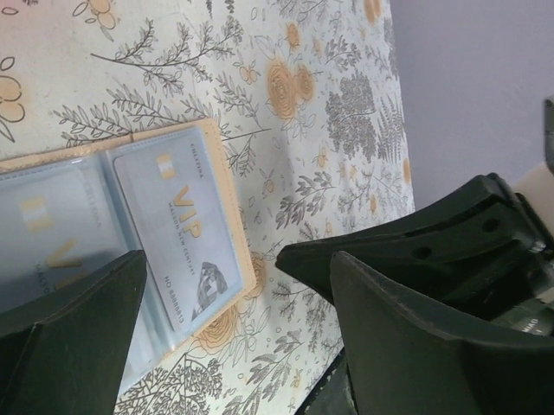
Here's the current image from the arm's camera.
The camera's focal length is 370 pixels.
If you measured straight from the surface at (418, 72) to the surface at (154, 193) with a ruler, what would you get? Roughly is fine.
582 millimeters
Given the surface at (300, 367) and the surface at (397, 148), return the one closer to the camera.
the surface at (300, 367)
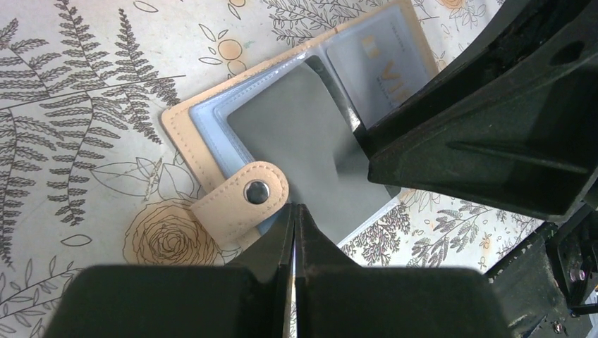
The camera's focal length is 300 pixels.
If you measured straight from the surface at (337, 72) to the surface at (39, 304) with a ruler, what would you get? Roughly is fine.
164 millimeters
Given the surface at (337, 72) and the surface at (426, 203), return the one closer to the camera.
the surface at (337, 72)
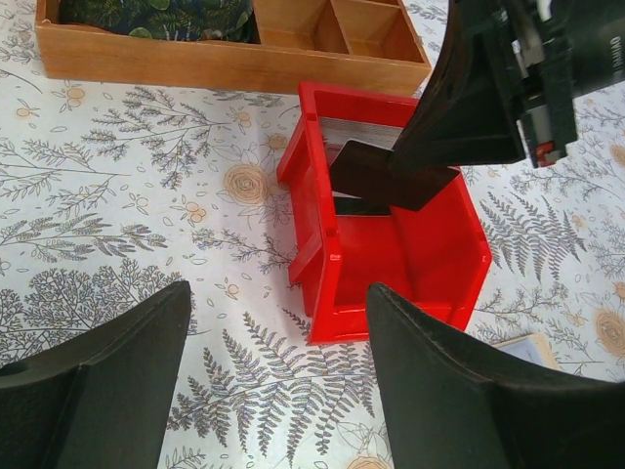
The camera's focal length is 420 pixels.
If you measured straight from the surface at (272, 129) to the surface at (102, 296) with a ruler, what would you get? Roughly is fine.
205 millimeters
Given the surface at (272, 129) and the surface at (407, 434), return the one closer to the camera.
the surface at (407, 434)
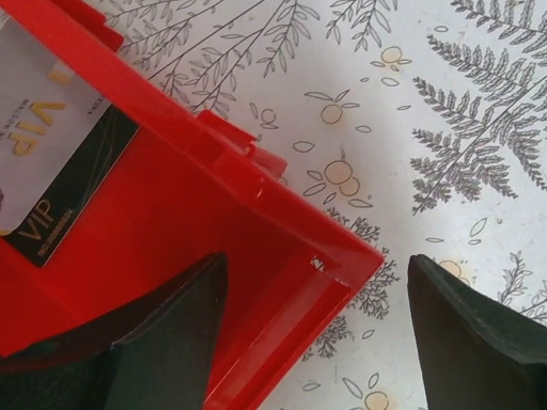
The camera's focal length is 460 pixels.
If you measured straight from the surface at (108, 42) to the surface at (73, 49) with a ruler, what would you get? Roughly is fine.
80 millimeters
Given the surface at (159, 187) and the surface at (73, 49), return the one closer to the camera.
the surface at (73, 49)
